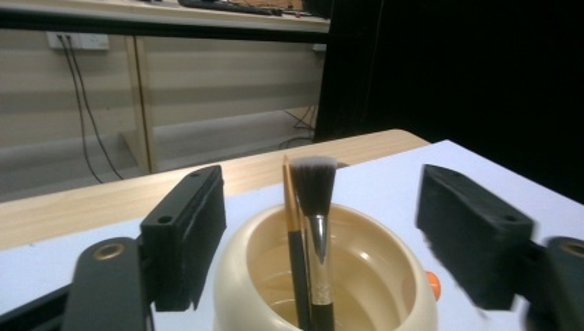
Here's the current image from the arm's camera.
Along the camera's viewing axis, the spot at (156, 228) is 67 mm out.
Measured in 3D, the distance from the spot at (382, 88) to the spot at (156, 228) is 1430 mm.
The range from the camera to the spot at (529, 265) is 67 mm.
